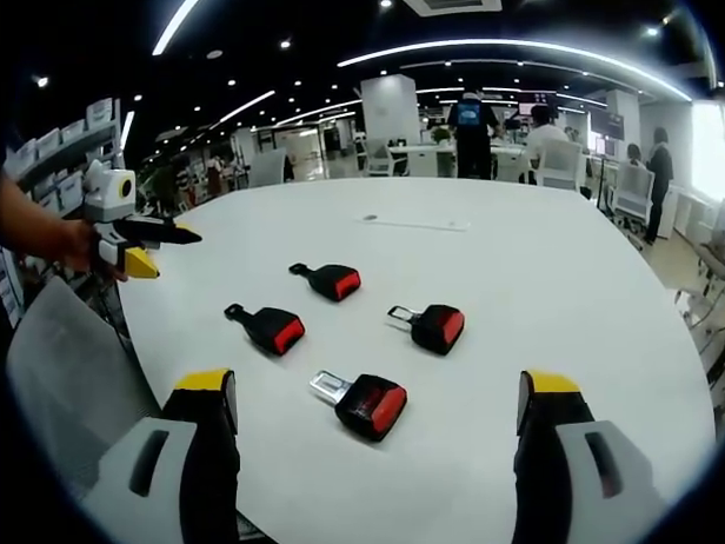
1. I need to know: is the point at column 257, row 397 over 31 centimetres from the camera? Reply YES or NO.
NO.
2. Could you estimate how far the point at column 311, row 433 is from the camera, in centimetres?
18.5 centimetres.
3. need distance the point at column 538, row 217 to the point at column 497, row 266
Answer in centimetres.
36.0 centimetres.
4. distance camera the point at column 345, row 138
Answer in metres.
5.439 metres.
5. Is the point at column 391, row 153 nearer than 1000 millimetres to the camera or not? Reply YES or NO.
NO.
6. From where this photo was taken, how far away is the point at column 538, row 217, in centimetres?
57.1 centimetres.
